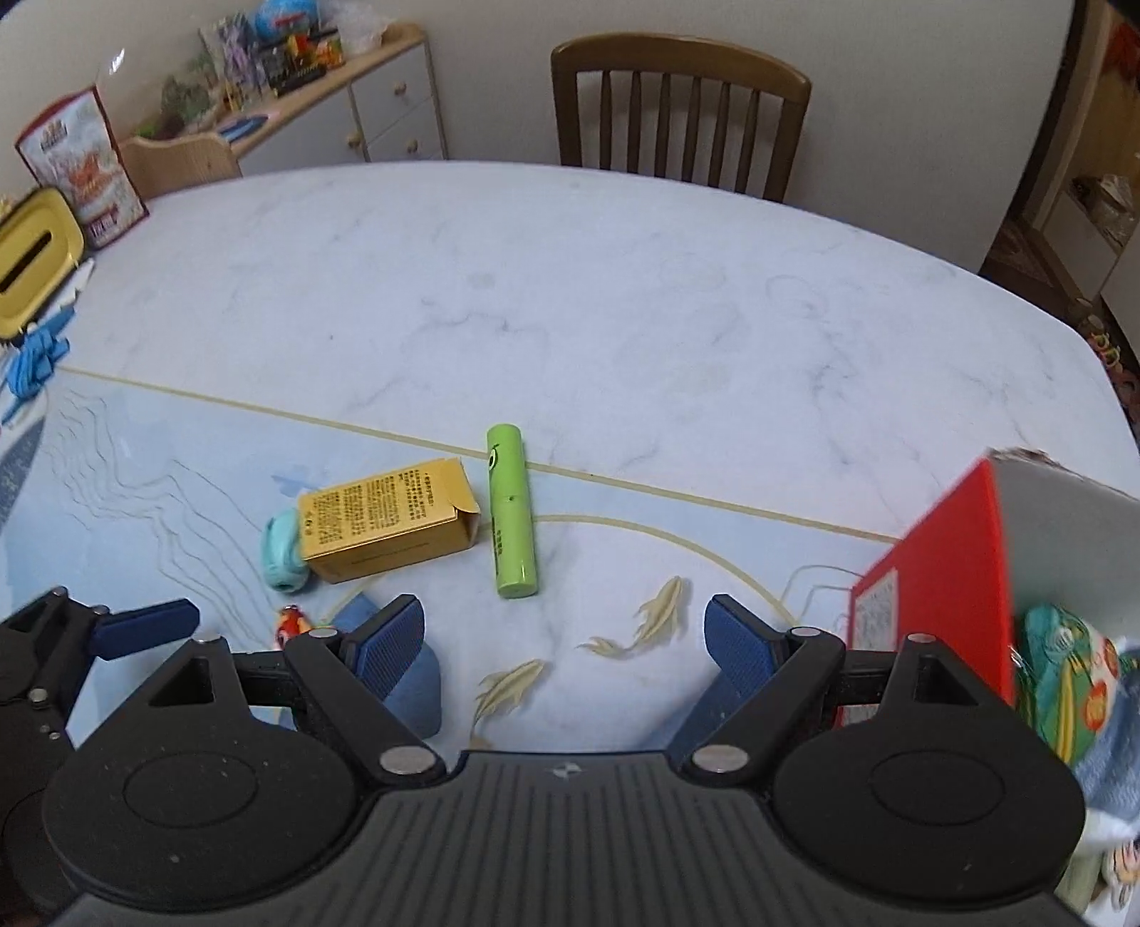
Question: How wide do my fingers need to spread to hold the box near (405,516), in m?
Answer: 0.041 m

